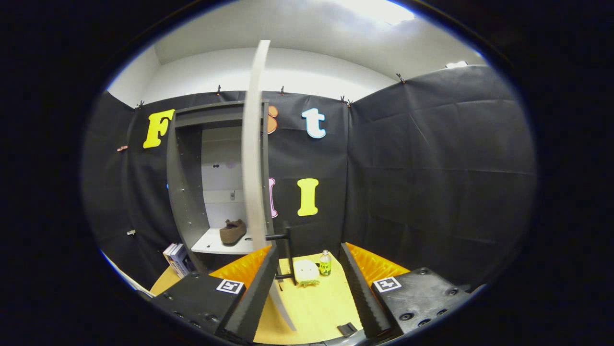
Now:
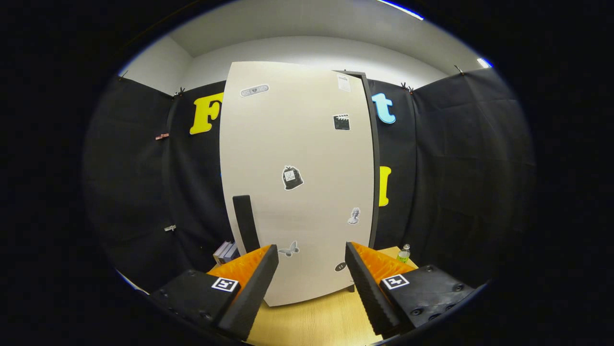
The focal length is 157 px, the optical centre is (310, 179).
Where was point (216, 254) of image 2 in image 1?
[164, 253]
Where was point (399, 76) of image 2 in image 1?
[343, 88]
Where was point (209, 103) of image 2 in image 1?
[160, 119]
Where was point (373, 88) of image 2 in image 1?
[308, 104]
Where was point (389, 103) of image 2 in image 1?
[321, 117]
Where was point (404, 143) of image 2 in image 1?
[333, 156]
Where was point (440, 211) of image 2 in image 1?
[370, 219]
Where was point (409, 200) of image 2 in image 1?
[340, 209]
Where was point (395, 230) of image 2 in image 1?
[330, 236]
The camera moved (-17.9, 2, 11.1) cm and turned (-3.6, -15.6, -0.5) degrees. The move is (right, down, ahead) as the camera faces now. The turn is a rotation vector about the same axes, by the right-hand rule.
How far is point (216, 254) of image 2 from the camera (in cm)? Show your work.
Match in image 1: (164, 253)
Lens distortion: too large to triangulate
Depth by eye ≈ 47.8 cm
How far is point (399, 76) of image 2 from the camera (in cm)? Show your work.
Match in image 1: (343, 88)
Lens distortion: too large to triangulate
Depth by eye ≈ 87.3 cm
